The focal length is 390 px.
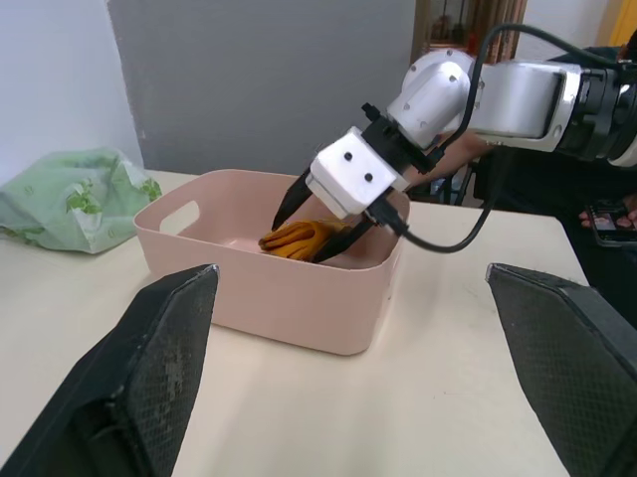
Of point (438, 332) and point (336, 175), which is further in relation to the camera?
point (438, 332)

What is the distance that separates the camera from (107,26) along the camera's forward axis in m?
0.743

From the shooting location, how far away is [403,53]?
2.076ft

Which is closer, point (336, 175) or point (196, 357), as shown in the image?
point (196, 357)

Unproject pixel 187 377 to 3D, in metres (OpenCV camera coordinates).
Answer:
(-0.025, 0.028, 0.077)

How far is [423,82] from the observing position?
0.281m

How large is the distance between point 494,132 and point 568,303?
24.9 centimetres

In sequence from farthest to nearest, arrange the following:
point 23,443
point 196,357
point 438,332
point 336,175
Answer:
point 438,332
point 336,175
point 196,357
point 23,443

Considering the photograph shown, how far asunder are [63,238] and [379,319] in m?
0.386

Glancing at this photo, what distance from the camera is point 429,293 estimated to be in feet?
1.314

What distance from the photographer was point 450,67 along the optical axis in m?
0.276

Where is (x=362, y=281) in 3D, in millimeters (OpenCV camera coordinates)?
(34, 35, 294)

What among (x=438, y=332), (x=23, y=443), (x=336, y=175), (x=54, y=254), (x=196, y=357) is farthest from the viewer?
(x=54, y=254)

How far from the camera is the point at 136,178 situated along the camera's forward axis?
54.9cm

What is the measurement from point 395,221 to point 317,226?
121 mm

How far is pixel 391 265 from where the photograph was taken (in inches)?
12.32

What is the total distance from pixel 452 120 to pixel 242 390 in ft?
0.844

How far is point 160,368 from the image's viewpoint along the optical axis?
65 millimetres

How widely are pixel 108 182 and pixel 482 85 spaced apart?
47.0 cm

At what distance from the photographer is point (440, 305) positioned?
383 millimetres

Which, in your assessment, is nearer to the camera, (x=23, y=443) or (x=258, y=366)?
(x=23, y=443)

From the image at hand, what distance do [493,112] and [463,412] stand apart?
0.708 feet

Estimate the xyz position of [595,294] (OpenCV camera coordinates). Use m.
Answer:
(0.052, 0.011, 0.072)
